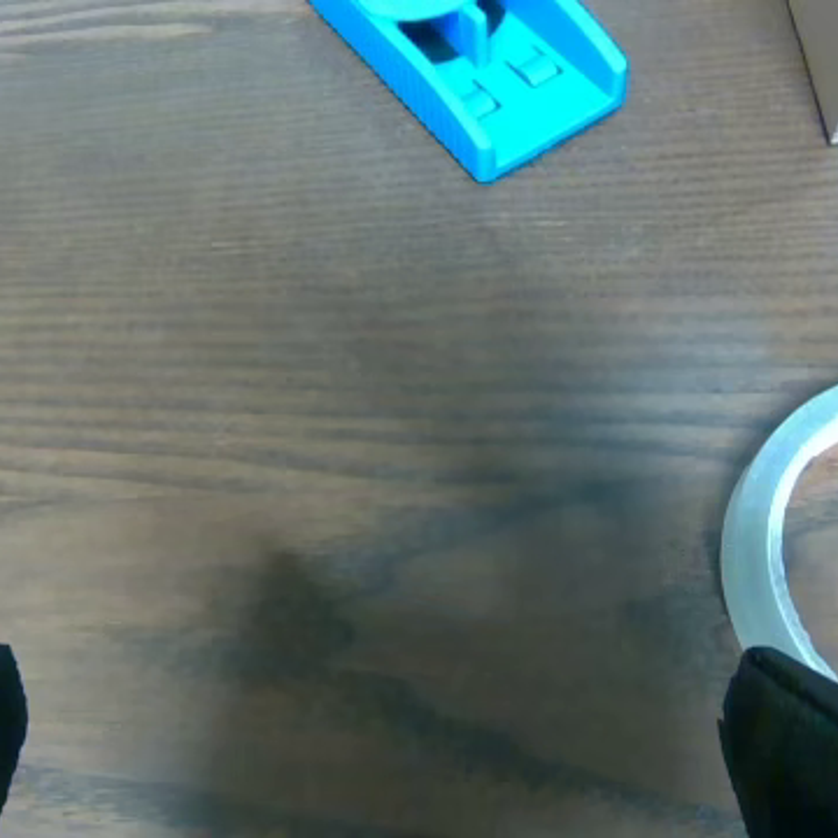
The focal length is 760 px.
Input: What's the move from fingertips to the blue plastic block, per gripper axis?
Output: Estimate: 4.3 cm to the right, 6.7 cm up and 18.0 cm forward.
